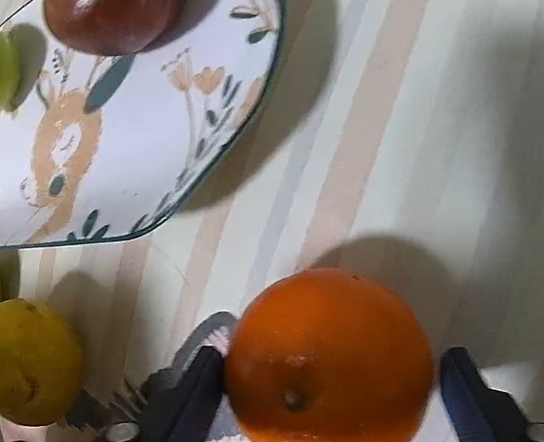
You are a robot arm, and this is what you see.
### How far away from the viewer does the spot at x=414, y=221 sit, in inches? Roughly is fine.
5 inches

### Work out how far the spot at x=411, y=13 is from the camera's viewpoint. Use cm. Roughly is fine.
14 centimeters

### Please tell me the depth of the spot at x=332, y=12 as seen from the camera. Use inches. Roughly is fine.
6 inches

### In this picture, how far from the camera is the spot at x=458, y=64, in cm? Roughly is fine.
13 centimeters

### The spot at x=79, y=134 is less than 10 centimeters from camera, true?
no

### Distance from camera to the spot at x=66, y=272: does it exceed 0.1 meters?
yes

